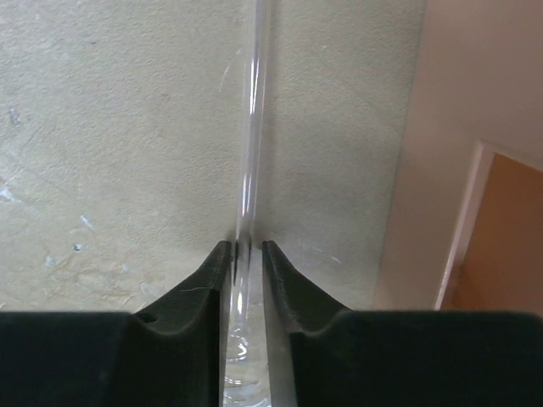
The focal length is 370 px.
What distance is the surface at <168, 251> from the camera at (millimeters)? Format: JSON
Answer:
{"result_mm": 150}
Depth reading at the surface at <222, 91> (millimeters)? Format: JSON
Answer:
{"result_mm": 126}
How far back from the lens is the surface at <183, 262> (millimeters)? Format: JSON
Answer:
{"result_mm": 153}
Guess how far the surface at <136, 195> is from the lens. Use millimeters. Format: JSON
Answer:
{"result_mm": 138}
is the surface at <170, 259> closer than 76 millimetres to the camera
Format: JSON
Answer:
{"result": false}
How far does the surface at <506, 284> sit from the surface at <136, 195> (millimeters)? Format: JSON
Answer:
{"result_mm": 134}
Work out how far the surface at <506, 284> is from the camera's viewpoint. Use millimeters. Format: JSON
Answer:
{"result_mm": 127}
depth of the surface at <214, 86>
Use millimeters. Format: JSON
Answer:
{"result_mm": 125}
